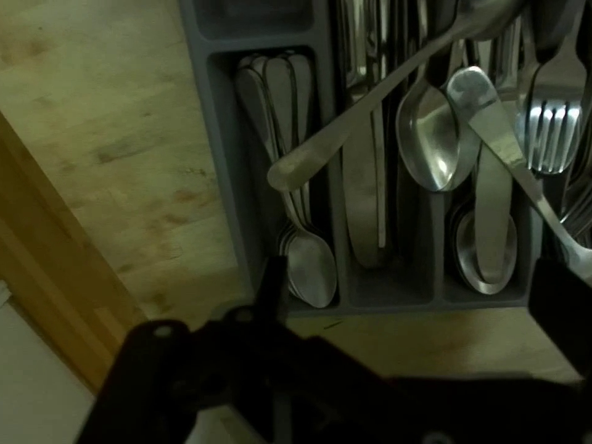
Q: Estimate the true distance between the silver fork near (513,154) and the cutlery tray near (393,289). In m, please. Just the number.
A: 0.123
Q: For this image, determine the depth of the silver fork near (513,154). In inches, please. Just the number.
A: 10.3
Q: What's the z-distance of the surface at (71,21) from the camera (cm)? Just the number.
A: 28.9
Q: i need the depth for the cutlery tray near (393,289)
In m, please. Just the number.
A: 0.323
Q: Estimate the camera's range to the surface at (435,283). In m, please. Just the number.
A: 0.302
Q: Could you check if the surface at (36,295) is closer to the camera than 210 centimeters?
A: Yes.
